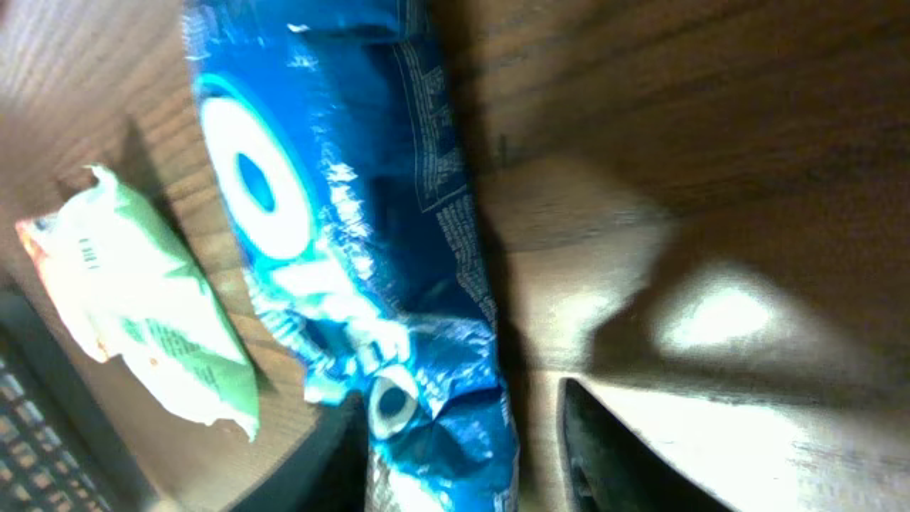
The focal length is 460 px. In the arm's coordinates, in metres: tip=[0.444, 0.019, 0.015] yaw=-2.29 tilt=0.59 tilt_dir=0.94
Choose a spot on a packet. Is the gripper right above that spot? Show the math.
Packet: at (137, 306)
Where the gripper would land: (457, 414)
Gap right in the image ≈ -0.160 m
Gap up in the image ≈ -0.033 m (as if seen from straight overhead; perspective puts the point's pixel above the landing spot)
Image right, in the arm's axes = (cos(yaw), sin(yaw)) = (cos(-2.29), sin(-2.29)) = (-0.659, -0.752)
Image up, in the arm's axes = (-sin(yaw), cos(yaw)) = (0.752, -0.659)
Move = gap right * image right + gap up * image up = -0.160 * (-0.659, -0.752) + (-0.033) * (0.752, -0.659) = (0.081, 0.142) m
Goal = tip + move = (0.444, 0.019) + (0.081, 0.142) = (0.525, 0.161) m
Length of the move = sqrt(0.081^2 + 0.142^2) = 0.163 m
Lined up (within 0.02 m)? 0.163 >= 0.02, so no
